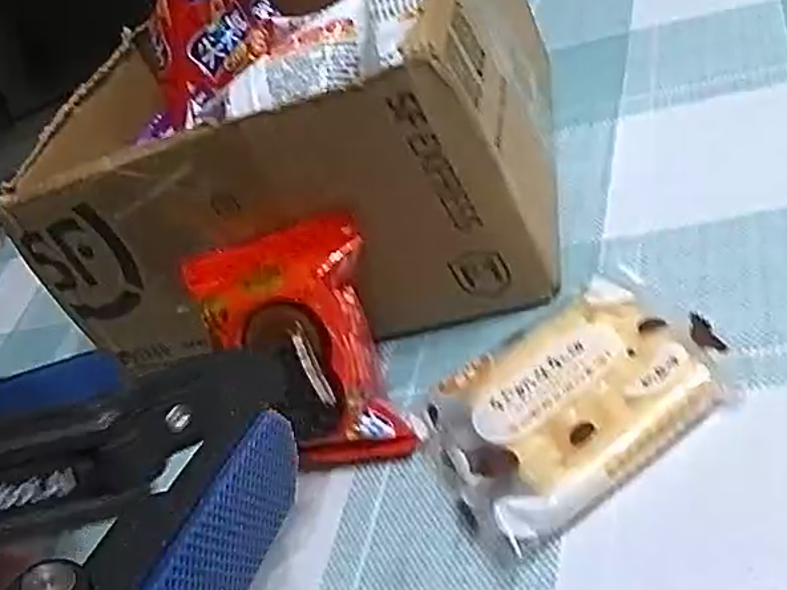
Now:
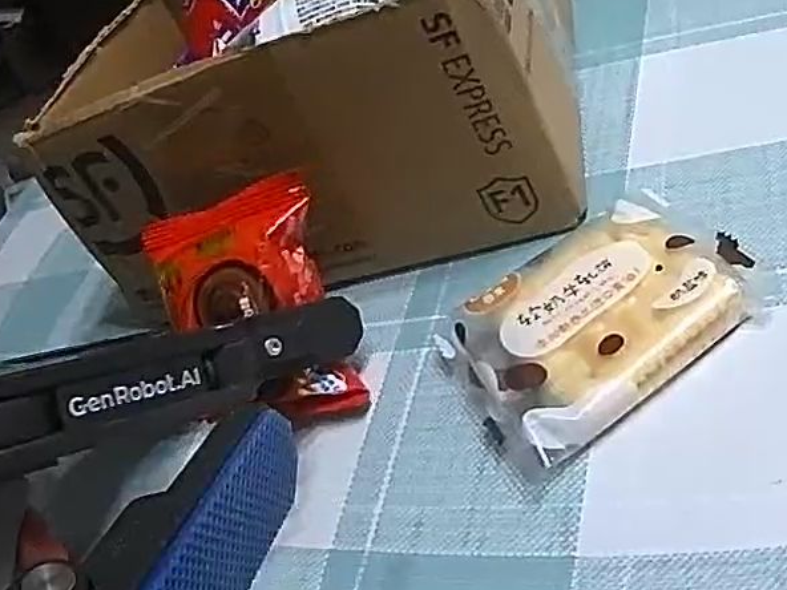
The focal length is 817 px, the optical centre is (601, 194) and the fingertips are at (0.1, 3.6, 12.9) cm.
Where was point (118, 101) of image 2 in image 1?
[91, 171]
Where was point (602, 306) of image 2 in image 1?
[574, 390]
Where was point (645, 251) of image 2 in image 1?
[617, 334]
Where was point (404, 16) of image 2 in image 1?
[370, 96]
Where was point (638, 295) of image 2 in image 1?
[610, 380]
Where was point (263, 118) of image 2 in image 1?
[235, 192]
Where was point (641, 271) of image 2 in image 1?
[612, 355]
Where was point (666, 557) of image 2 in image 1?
out of view
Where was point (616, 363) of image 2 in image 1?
[587, 451]
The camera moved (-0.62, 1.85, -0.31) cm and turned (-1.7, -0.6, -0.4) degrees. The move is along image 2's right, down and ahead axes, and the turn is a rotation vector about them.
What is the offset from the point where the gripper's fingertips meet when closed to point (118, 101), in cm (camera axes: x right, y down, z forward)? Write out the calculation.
Same point in image 1: (91, 171)
Lens distortion: too large to triangulate
Estimated depth: about 26.5 cm
Right of the camera: about -18.0 cm
Down from the camera: about -3.5 cm
From the fingertips = (right, down, depth) - fingertips = (-18.0, -3.5, 26.5) - (0.1, 3.6, 12.9) = (-18.1, -7.1, 13.6) cm
If I closed now, would that point be between the fingertips? no
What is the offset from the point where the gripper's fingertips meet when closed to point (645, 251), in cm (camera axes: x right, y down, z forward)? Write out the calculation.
Same point in image 1: (617, 334)
Lens distortion: small
With the camera's turn undone = (617, 334) rotated by (1.7, 0.6, 0.4) degrees = (625, 309)
Disparity in y = 309 - 251 = 58 px
Pixels from centre = 309 - 194 = 115 px
Depth = (focal length * move down - pixels from centre * move ahead) / disparity = (817 * 1.85 - 115 * (-0.31)) / 58 = (1511.45 - (-35.65)) / 58 = 1547.1 / 58 = 26.7 cm
Right of the camera = (x - centre x) * depth / focal length = (645 - 601) * 26.7 / 817 = 1.4 cm
Down from the camera = (y - centre y) * depth / focal length = (251 - 194) * 26.7 / 817 = 1.9 cm
From the fingertips = (right, down, depth) - fingertips = (1.4, 1.9, 26.7) - (0.1, 3.6, 12.9) = (1.3, -1.7, 13.8) cm
If I closed now, would that point be between the fingertips? no
